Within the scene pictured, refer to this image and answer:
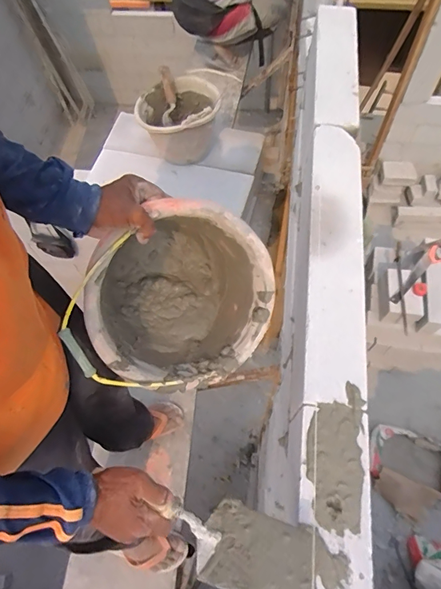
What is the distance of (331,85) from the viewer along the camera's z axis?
96.7 centimetres

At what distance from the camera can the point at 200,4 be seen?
6.360 feet

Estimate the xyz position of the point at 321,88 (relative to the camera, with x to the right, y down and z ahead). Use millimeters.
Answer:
(239, -488, 958)

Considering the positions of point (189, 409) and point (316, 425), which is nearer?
point (316, 425)

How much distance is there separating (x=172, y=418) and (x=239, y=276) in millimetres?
766

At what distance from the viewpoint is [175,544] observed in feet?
3.761

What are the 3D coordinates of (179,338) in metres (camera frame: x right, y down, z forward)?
(-0.073, 0.079, 0.723)

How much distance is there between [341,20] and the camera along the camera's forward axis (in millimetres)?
1086

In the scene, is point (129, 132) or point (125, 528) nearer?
point (125, 528)

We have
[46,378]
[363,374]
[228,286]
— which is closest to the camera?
[46,378]

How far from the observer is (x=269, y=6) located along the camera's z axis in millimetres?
2112

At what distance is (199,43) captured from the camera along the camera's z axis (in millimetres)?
2307

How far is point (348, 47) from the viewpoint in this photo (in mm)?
1003

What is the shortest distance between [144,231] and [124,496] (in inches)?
12.87

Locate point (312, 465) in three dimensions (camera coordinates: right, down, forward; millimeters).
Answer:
(135, 250, 593)

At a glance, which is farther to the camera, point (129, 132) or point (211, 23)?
point (211, 23)

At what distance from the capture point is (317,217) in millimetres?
775

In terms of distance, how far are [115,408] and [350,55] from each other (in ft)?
3.363

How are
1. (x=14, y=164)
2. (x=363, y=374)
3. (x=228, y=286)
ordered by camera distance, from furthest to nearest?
(x=228, y=286)
(x=363, y=374)
(x=14, y=164)

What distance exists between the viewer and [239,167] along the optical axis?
154.2 cm

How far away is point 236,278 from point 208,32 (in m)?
1.814

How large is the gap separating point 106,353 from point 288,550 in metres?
0.354

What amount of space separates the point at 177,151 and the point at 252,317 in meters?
0.944
